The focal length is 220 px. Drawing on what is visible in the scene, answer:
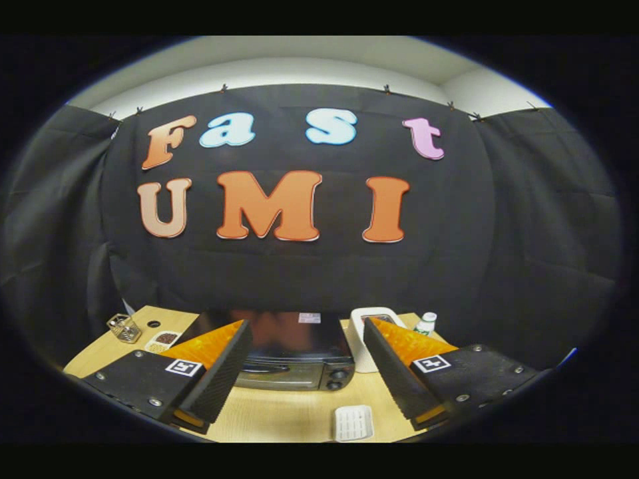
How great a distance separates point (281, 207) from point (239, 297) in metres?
0.460

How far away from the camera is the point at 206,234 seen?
0.802m

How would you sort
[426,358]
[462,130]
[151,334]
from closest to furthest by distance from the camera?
[426,358] → [151,334] → [462,130]

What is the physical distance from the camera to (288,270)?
32.45 inches

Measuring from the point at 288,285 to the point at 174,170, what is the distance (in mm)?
765

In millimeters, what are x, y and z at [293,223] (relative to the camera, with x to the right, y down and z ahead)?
(-94, -70, 801)

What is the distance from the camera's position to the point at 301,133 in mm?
761

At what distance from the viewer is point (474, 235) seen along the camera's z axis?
81.8 centimetres

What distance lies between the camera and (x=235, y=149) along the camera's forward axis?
0.760 meters

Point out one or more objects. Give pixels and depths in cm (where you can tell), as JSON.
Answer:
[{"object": "white bottle", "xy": [425, 324], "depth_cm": 47.6}, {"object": "toaster oven", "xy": [288, 356], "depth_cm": 34.6}, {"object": "white ridged rectangular tray", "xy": [353, 423]}, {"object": "light wooden table", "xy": [275, 412]}, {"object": "white rounded appliance", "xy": [361, 351], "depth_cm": 46.6}, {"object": "clear glass jar", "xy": [124, 327]}]

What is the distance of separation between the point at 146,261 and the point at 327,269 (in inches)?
34.06

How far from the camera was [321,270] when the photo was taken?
2.710ft

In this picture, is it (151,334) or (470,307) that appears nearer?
(151,334)

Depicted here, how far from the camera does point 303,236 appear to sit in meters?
0.808

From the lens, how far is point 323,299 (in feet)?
2.756

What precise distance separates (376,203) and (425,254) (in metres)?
0.317

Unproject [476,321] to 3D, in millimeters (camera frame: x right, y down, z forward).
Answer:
(836, 474, 835)

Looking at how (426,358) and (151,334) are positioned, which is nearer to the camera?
(426,358)
